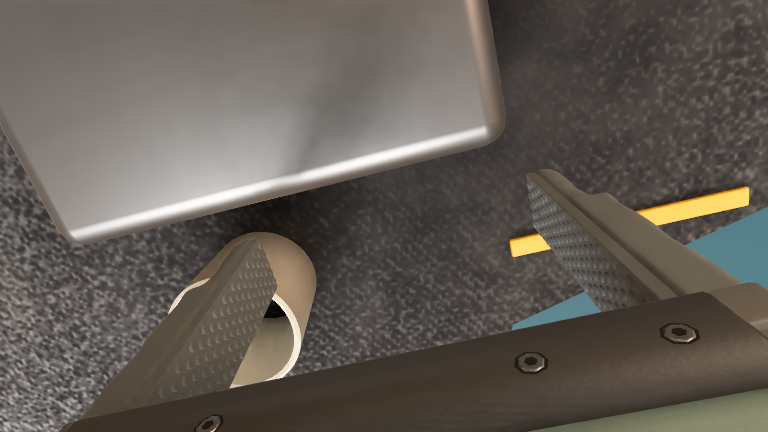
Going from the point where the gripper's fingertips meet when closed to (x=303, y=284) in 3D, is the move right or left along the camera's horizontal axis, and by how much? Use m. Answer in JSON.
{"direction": "left", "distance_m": 0.051}

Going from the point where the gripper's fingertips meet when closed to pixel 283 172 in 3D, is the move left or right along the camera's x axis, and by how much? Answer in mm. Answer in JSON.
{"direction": "left", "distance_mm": 49}

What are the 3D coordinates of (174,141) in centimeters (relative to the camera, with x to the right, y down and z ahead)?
(-9.0, -3.2, 19.4)

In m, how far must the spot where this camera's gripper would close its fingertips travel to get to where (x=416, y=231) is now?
0.10

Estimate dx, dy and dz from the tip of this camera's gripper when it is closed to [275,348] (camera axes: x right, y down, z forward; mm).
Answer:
(-70, 72, 84)

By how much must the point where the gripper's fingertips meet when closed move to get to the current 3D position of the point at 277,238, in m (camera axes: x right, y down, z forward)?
(-0.070, 0.007, 0.091)

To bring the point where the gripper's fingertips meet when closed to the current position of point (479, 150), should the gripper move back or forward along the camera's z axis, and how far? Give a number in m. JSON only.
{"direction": "forward", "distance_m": 0.075}

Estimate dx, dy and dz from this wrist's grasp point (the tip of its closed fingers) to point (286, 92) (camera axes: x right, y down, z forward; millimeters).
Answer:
(-45, -58, 1)

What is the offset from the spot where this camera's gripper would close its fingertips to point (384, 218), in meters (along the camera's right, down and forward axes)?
(-0.004, -0.005, 0.091)

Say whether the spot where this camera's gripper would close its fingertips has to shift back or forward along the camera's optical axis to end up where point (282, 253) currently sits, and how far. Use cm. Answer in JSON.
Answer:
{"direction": "forward", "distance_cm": 7.7}

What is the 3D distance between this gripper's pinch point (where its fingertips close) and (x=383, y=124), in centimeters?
4.6

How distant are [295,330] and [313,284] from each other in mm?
51

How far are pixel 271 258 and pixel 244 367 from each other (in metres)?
0.07

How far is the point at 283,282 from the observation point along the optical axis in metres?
0.24

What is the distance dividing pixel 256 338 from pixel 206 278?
0.07 m

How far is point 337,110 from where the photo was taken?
18.8cm

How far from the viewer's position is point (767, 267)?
27.8 centimetres

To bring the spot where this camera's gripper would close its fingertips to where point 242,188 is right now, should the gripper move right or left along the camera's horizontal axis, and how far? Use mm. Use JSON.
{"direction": "left", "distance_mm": 68}

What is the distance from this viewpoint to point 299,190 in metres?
0.21

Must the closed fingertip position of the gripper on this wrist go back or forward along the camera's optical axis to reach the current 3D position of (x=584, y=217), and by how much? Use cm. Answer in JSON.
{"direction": "back", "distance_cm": 5.7}
